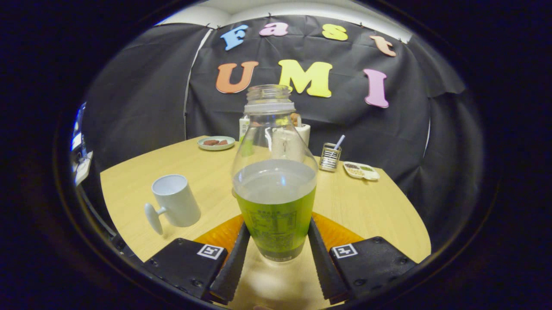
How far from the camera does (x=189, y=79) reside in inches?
31.07

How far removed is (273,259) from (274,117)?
17.2 centimetres

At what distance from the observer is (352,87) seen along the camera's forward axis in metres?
0.60

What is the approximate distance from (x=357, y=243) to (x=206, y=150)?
726mm

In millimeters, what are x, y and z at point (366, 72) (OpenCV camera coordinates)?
(509, -573, 530)

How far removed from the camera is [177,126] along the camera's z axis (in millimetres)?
876

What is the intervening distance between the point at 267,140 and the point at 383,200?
43.5 cm

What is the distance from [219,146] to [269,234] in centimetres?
61.6

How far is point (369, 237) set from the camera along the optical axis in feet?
0.63

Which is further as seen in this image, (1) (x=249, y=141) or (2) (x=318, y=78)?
(2) (x=318, y=78)

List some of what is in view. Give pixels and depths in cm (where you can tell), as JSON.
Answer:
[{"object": "white container", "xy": [302, 131], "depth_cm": 48.9}, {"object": "orange coaster", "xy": [220, 234], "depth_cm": 9.1}, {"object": "wooden table", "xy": [379, 206], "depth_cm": 29.1}, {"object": "white cup", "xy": [175, 199], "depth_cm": 16.9}, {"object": "small plate", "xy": [216, 143], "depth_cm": 68.7}, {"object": "wire holder", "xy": [330, 157]}]

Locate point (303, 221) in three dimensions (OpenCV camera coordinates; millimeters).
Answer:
(19, 60, 101)

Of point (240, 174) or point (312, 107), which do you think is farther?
point (312, 107)

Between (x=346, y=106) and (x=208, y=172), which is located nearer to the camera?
(x=208, y=172)

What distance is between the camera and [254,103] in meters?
0.09

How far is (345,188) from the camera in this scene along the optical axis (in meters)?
0.40

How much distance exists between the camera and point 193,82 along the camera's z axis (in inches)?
31.49

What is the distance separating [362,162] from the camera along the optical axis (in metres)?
0.70
